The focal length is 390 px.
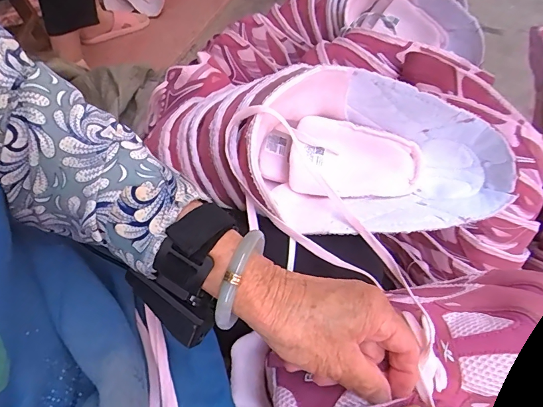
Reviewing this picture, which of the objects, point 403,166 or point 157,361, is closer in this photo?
point 157,361

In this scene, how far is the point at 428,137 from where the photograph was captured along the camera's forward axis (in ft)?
1.27

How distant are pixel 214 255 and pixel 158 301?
0.07m

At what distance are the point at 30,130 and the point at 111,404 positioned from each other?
175 mm

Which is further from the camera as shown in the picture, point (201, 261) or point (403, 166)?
point (403, 166)

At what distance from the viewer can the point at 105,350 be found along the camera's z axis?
0.897ft

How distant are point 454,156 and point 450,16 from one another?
366 mm

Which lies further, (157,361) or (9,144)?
(157,361)

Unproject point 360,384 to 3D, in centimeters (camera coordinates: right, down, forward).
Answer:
(5.6, 11.4, 24.7)

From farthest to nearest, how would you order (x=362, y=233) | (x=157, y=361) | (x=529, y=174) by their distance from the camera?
(x=529, y=174)
(x=362, y=233)
(x=157, y=361)

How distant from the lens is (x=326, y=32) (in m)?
0.72

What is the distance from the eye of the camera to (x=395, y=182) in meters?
0.39

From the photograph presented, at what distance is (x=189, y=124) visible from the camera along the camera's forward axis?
0.41 metres

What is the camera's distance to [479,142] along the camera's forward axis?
375 mm

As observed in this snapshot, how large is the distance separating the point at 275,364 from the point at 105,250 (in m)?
0.16

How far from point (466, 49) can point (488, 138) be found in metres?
0.33

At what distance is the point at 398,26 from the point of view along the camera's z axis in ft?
2.28

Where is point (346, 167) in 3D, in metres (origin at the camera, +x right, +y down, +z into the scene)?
(0.077, -0.037, 0.401)

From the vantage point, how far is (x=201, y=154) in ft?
1.33

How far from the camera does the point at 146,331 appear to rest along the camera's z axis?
12.76 inches

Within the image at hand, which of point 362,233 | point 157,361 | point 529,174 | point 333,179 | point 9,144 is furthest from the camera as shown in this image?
point 529,174

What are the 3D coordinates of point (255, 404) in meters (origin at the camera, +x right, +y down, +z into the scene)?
(-0.013, 0.167, 0.325)

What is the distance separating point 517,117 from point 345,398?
46.1 cm
